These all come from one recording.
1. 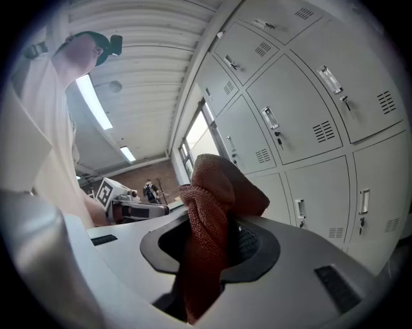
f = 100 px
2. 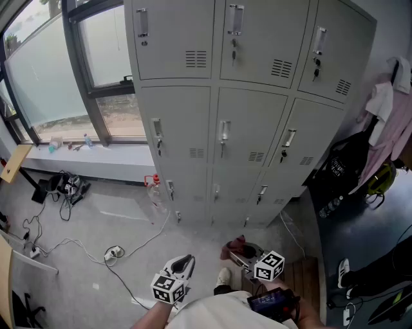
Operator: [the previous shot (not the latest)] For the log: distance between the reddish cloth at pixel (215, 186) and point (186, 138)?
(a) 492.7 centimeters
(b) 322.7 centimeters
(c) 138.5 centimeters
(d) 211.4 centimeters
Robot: b
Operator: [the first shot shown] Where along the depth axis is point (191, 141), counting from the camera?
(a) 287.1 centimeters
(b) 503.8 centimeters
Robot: a
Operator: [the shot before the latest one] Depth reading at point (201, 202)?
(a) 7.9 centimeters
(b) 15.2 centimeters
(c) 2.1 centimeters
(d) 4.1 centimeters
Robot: a
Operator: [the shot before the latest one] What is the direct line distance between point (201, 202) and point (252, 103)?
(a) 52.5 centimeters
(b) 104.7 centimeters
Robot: a
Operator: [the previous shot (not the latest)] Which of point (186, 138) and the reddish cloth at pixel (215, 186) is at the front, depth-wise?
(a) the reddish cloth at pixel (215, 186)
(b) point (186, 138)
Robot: a
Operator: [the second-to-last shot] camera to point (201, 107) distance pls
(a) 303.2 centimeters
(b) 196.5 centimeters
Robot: b
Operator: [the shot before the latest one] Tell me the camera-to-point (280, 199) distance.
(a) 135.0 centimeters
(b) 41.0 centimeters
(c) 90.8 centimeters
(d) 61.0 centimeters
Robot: b
